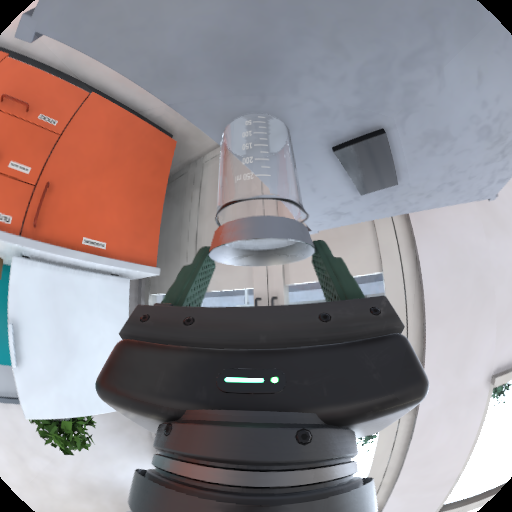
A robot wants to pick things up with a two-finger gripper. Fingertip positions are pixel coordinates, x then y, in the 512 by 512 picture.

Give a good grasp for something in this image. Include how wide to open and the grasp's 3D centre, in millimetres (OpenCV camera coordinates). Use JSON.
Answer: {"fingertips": [[341, 176], [400, 157]], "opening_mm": 85, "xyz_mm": [147, -115, 215]}

